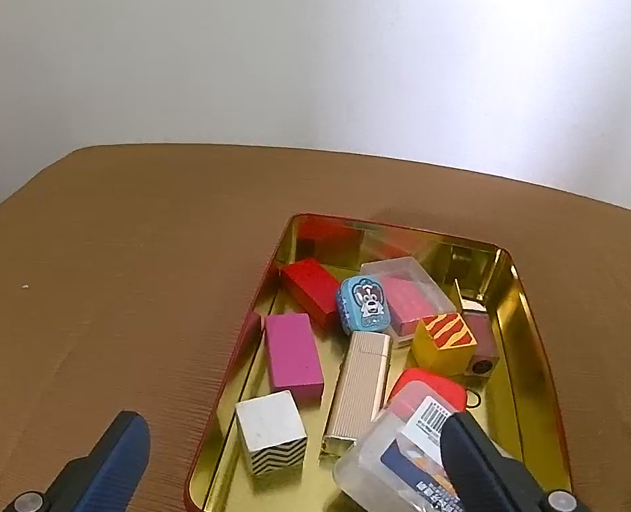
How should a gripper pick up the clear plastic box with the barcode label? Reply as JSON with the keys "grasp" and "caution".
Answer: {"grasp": "close gently on two opposite sides of the box", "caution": "avoid squeezing hard, as thin plastic may flex or crack"}
Find the depth of the table @ 62,285. Report lengths in millimetres. Just the number.
Answer: 314
Work out how far the blue dog-print tin @ 364,305 is from the camera's viewpoint. Report lengths in millimetres. Just the number.
Answer: 266
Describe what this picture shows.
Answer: A shiny gold tray on a brown surface holds an assortment of small colourful blocks, cases and boxes, with two dark gripper fingers reaching in from the bottom of the view.
How distant is the blue dog-print tin @ 364,305 from the magenta block @ 291,352, in millimetres? Just the number.
Answer: 57
Compute the depth of the yellow striped cube @ 442,349 in camera coordinates. Report lengths in millimetres. Just the number.
Answer: 233
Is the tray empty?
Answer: No, the tray has several small objects in it.
